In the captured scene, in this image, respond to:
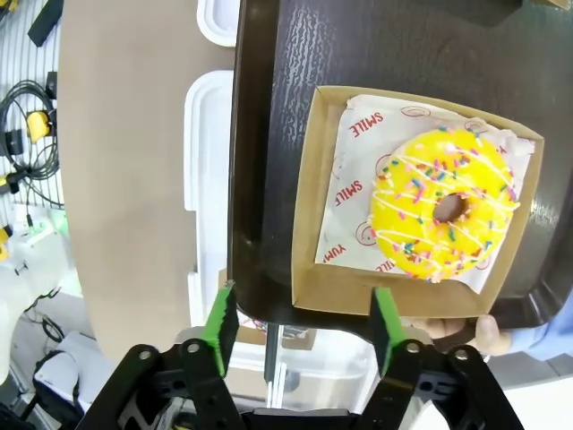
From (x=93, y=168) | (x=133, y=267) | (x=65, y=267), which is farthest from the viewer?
(x=65, y=267)

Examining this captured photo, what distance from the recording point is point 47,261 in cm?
57.8

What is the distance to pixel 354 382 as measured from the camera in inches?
21.46

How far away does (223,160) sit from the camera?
1.341 ft

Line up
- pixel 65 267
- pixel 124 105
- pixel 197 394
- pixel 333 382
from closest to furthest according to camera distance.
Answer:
pixel 197 394 → pixel 124 105 → pixel 333 382 → pixel 65 267

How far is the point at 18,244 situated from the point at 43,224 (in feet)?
0.268

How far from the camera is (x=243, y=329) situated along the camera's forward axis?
19.61 inches

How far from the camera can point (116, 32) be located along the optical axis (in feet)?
1.166

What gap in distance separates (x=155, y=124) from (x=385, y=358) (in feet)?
1.333

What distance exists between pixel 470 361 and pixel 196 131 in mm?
371

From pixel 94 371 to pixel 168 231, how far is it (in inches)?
67.63

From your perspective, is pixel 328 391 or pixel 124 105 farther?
pixel 328 391

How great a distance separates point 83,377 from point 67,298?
1.743 ft

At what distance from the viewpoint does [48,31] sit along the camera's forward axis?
0.467 meters

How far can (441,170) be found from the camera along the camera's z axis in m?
0.154

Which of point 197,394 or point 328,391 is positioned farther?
point 328,391

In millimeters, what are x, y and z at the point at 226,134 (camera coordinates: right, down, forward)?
(-77, -109, 395)

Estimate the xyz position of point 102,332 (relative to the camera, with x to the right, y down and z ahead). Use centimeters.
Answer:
(-37.4, 22.6, 55.8)

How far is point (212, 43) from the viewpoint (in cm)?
35.9

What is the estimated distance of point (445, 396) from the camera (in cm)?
9.2

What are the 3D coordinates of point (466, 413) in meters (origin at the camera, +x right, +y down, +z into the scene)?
(0.056, 0.060, 0.078)

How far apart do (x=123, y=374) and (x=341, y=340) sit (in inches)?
18.31

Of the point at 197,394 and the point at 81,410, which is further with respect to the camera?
the point at 81,410
